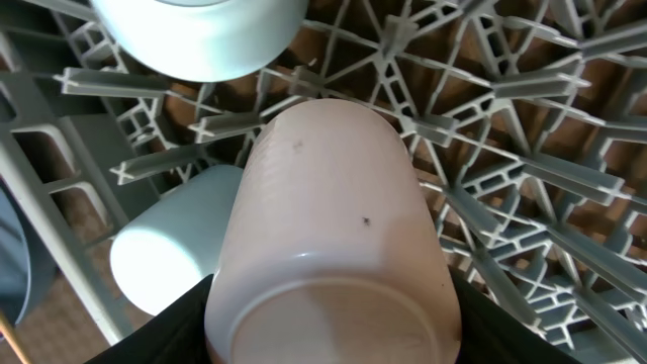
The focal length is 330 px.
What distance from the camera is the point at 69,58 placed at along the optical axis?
0.793 feet

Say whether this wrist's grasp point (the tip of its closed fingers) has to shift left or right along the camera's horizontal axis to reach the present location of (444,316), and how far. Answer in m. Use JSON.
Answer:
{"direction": "right", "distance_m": 0.026}

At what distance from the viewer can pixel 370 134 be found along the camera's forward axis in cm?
10.2

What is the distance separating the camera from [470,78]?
20.7cm

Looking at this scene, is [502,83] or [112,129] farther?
[112,129]

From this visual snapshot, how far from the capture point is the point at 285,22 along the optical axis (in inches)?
6.72

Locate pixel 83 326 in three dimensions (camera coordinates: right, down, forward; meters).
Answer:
(-0.230, 0.142, 0.315)

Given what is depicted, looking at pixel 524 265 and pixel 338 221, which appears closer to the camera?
pixel 338 221

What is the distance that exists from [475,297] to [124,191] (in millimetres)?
233

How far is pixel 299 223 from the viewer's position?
0.231ft

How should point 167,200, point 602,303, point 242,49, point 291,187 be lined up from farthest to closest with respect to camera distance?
1. point 602,303
2. point 167,200
3. point 242,49
4. point 291,187

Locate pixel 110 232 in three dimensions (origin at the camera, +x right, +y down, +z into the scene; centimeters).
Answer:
(-13.5, 3.3, 21.0)

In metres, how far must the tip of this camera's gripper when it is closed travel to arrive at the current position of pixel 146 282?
0.120

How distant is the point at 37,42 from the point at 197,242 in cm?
19.2

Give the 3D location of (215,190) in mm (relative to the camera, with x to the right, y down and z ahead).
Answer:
(-65, 6, 203)

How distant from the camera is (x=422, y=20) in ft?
0.692

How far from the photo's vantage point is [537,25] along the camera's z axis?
19.0 centimetres

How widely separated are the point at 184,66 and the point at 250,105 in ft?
0.261

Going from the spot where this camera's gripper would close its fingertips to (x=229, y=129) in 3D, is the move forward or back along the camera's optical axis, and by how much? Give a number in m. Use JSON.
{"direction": "forward", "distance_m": 0.090}

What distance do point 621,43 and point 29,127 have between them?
1.084 ft

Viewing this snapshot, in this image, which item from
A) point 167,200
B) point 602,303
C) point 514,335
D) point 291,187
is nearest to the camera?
point 514,335

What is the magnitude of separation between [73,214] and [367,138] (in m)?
0.304

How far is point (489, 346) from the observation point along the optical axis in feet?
0.208

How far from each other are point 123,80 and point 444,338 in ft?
0.734

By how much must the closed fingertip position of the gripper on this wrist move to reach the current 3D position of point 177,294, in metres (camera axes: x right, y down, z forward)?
(-0.073, 0.024, 0.073)

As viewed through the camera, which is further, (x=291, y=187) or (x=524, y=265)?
(x=524, y=265)

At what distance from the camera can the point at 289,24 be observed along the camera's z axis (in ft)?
0.571
